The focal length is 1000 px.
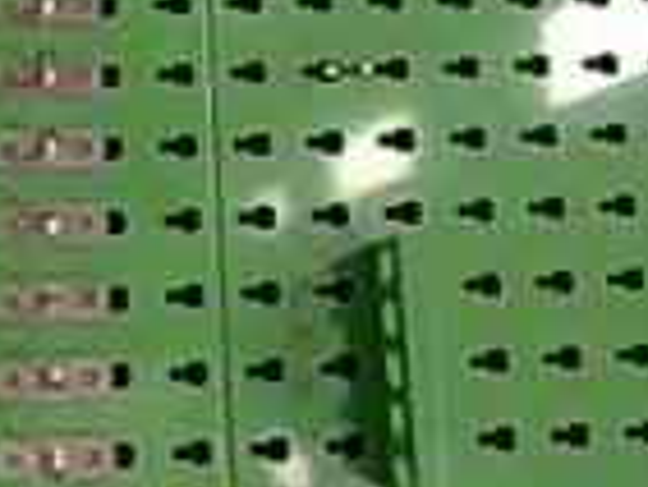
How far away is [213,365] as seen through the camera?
25.71 inches

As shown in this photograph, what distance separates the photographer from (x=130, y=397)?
0.640 meters

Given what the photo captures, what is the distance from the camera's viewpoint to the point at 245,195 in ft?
2.186

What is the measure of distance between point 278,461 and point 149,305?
12.8 centimetres

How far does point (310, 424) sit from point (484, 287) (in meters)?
0.152

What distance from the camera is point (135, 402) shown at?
0.640 m

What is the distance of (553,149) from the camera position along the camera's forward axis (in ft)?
2.358

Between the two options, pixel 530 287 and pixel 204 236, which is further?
pixel 530 287

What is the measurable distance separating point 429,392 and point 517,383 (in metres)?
0.106

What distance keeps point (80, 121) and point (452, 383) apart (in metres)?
0.298

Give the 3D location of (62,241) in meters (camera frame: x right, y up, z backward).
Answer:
(-0.171, 0.001, -0.635)

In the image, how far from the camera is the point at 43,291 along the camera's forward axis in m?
0.629

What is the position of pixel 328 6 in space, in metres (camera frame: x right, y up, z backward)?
(0.002, 0.167, -0.702)

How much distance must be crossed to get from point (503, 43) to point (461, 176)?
100mm

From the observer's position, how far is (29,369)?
624 millimetres

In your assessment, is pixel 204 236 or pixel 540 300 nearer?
pixel 204 236

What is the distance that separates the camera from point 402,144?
2.331 ft

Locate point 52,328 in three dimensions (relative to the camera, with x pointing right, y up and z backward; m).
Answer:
(-0.175, -0.056, -0.630)

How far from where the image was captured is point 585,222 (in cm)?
72.0

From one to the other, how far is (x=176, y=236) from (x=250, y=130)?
87 millimetres

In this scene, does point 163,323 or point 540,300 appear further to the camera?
point 540,300
